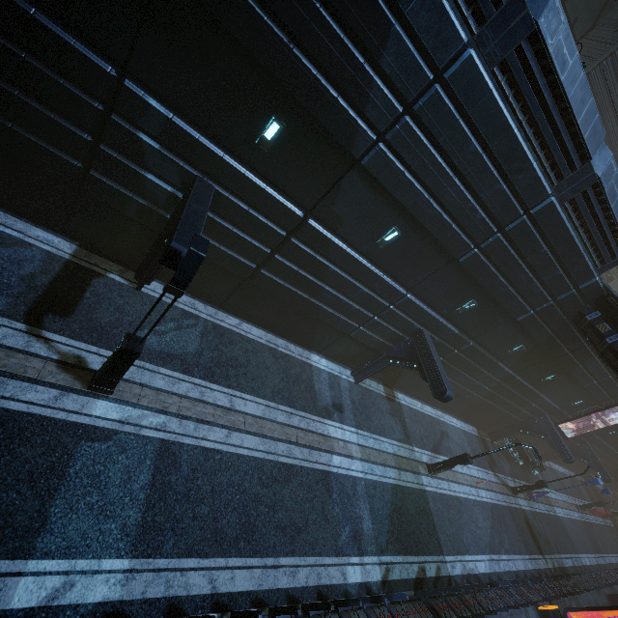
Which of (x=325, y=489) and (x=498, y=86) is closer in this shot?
(x=498, y=86)

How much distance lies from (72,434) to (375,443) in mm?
12970

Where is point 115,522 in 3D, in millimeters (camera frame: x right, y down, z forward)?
(-4670, 5159, 7453)

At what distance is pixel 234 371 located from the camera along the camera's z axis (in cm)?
1238

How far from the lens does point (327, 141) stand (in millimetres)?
9000

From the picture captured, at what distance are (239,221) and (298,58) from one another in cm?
480

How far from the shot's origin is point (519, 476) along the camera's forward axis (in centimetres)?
2720

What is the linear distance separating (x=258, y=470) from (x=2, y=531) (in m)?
6.40

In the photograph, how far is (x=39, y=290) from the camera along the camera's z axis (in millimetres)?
9164

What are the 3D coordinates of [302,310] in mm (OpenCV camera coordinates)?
(-290, 67, 14258)

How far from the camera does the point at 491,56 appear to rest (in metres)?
7.98

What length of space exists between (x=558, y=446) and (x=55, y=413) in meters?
30.8

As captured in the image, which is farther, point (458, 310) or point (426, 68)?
point (458, 310)

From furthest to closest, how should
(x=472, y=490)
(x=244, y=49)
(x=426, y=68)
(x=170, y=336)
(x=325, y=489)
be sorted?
(x=472, y=490)
(x=325, y=489)
(x=170, y=336)
(x=426, y=68)
(x=244, y=49)

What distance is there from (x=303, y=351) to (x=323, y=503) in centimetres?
681

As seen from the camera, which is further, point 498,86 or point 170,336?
point 170,336

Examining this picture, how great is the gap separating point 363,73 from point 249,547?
1339 centimetres

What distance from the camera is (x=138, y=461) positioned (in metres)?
8.48

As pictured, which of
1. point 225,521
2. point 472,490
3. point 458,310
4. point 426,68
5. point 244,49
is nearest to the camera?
point 244,49

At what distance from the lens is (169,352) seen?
10.9 m

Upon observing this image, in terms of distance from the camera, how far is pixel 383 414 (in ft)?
59.0

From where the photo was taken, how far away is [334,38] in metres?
7.17

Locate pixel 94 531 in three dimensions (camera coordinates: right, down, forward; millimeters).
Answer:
(-4951, 5129, 7121)
